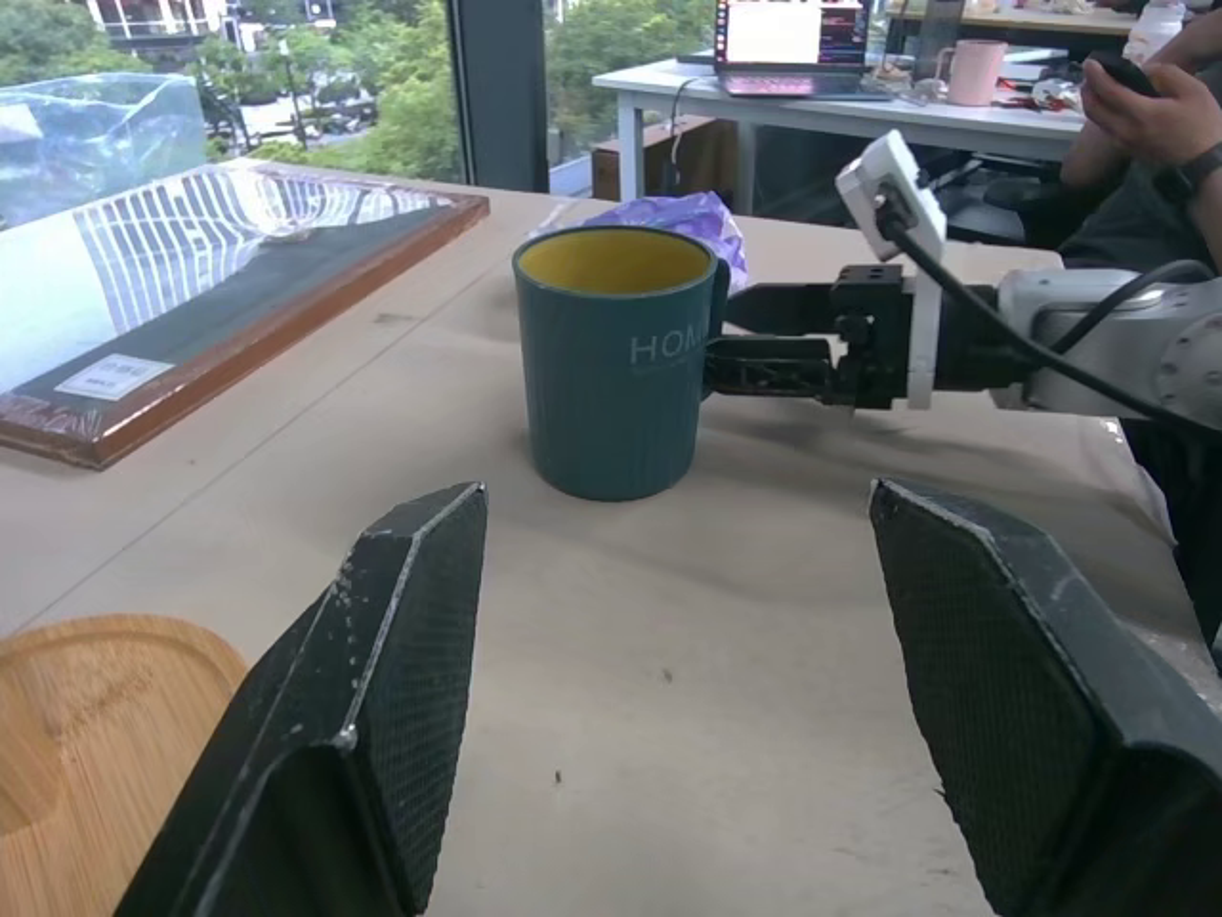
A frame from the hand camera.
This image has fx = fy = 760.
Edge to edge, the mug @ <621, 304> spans 2.8 inches.
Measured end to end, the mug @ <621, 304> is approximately 4.6 inches.
